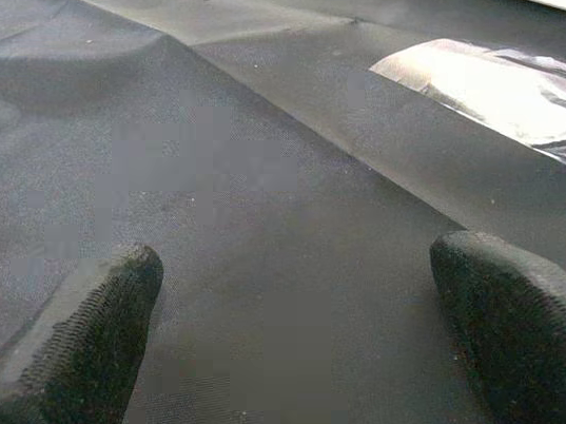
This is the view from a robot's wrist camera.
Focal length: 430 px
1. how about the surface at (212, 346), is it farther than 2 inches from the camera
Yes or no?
Yes
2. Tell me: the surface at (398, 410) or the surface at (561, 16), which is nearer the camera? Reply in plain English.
Of the surface at (398, 410) and the surface at (561, 16), the one in front from the camera's view is the surface at (398, 410).
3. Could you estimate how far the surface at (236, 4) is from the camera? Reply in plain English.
The z-distance from the camera to the surface at (236, 4) is 9.1 inches.
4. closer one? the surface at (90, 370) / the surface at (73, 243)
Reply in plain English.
When the surface at (90, 370) and the surface at (73, 243) are compared by distance to the camera, the closer is the surface at (90, 370).
